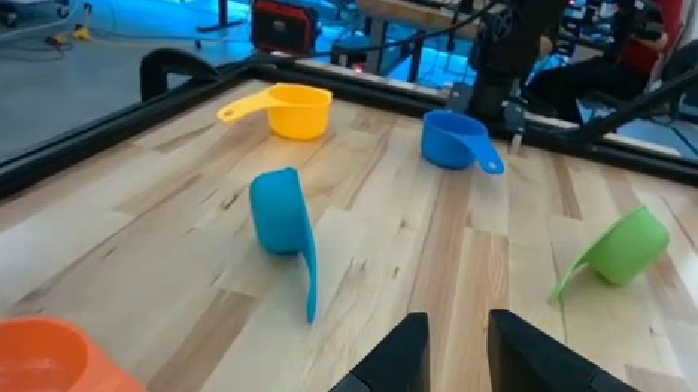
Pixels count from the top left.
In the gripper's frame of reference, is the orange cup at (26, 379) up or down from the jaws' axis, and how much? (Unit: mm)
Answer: down 89 millimetres
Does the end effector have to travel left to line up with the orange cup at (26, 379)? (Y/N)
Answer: Y
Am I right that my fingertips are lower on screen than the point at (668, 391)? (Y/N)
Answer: N
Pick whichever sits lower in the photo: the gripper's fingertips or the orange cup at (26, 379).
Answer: the orange cup at (26, 379)
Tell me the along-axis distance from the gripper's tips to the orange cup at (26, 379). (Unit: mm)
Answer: 106 millimetres
